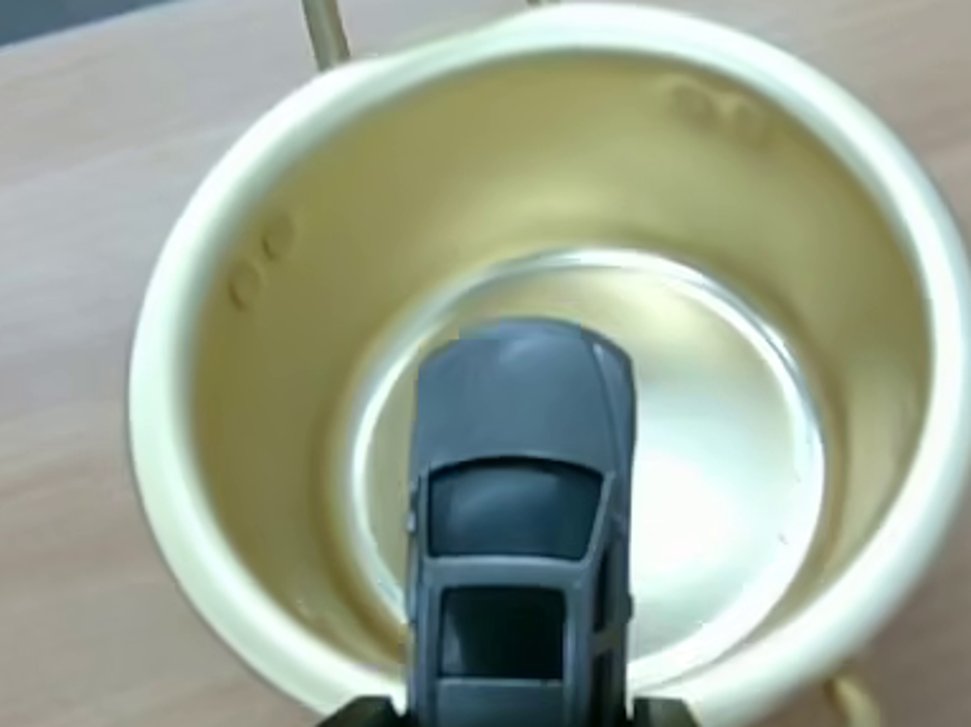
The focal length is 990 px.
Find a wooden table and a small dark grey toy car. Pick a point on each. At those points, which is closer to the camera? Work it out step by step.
Wooden table: pixel (16, 360), depth ≈ 27.2 cm
Small dark grey toy car: pixel (520, 535), depth ≈ 10.6 cm
Comparison: 10.6 < 27.2
Closer to the camera: small dark grey toy car
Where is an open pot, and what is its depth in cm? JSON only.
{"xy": [926, 307], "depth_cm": 18.7}
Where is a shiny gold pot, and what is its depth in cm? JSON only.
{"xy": [873, 282], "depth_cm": 21.1}
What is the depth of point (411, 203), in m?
0.241
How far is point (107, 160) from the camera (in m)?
0.297
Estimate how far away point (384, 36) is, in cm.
31.7
